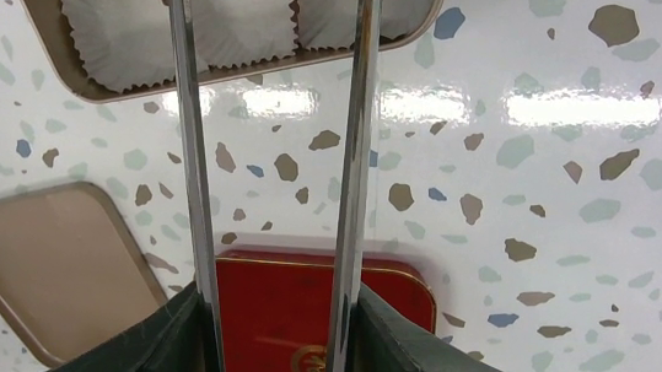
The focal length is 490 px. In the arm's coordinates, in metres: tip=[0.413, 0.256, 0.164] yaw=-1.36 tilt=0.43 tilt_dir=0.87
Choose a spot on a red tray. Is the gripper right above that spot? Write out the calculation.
Red tray: at (274, 292)
Going straight down, the gripper lands at: (353, 132)
Offset right in the image ~ -0.049 m
Offset up in the image ~ -0.129 m
Image right, in the arm's axes = (cos(yaw), sin(yaw)) = (cos(-1.36), sin(-1.36)) = (0.209, -0.978)
Image up, in the arm's axes = (-sin(yaw), cos(yaw)) = (0.978, 0.209)
Move = offset right * image right + offset up * image up = -0.049 * (0.209, -0.978) + (-0.129) * (0.978, 0.209) = (-0.136, 0.021) m
Goal = tip + move = (0.413, 0.256) + (-0.136, 0.021) = (0.277, 0.277) m
Length of the move = sqrt((-0.136)**2 + 0.021**2) = 0.138 m
Lined up (within 0.02 m)? 0.138 >= 0.02, so no
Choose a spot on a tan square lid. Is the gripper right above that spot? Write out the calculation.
Tan square lid: at (53, 255)
Going straight down, the gripper lands at: (353, 132)
Offset right in the image ~ -0.241 m
Offset up in the image ~ -0.131 m
Image right, in the arm's axes = (cos(yaw), sin(yaw)) = (cos(-1.36), sin(-1.36)) = (0.209, -0.978)
Image up, in the arm's axes = (-sin(yaw), cos(yaw)) = (0.978, 0.209)
Move = offset right * image right + offset up * image up = -0.241 * (0.209, -0.978) + (-0.131) * (0.978, 0.209) = (-0.178, 0.208) m
Goal = tip + move = (0.413, 0.256) + (-0.178, 0.208) = (0.235, 0.464) m
Length of the move = sqrt((-0.178)**2 + 0.208**2) = 0.274 m
Lined up (within 0.02 m)? 0.274 >= 0.02, so no
